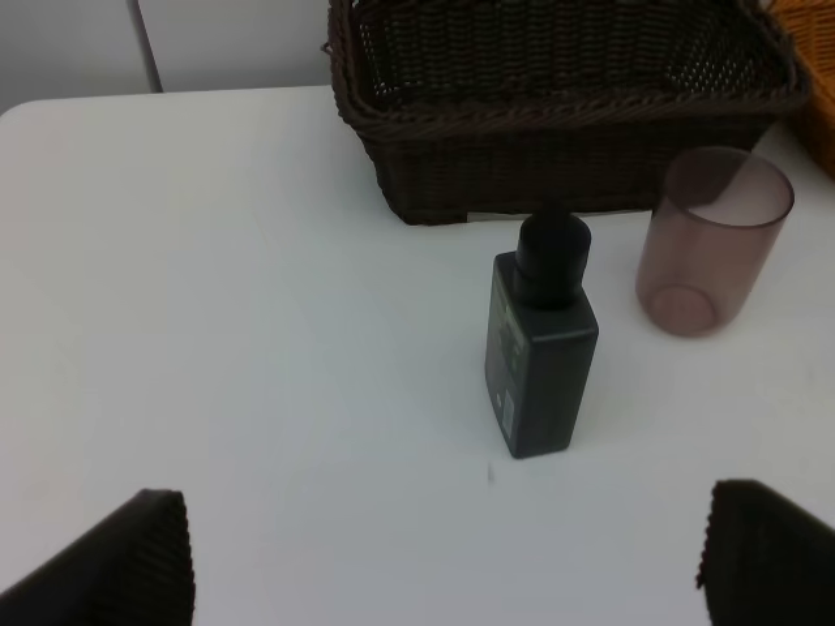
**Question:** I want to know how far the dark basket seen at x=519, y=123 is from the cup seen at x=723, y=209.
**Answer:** 127 mm

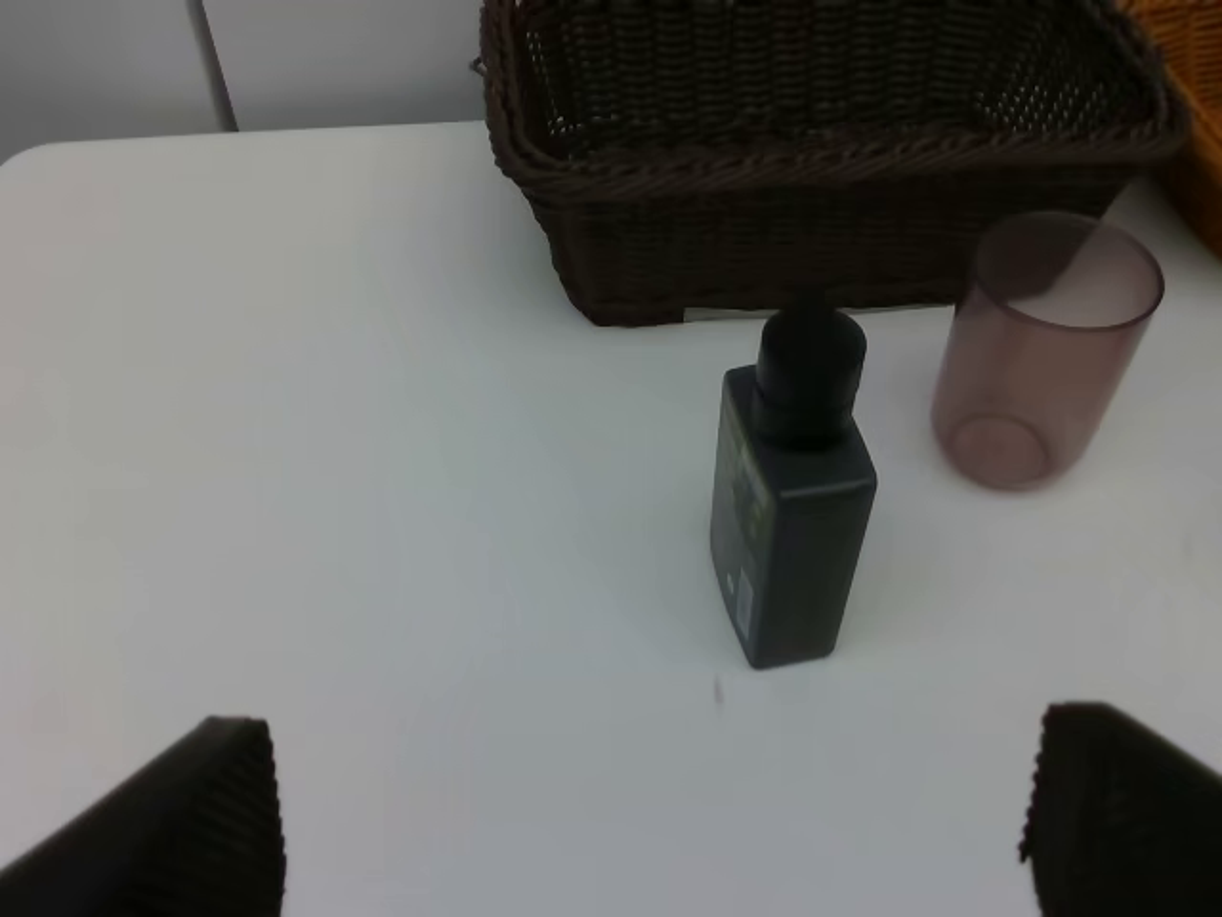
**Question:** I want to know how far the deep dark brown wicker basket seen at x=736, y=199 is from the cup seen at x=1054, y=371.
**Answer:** 144 mm

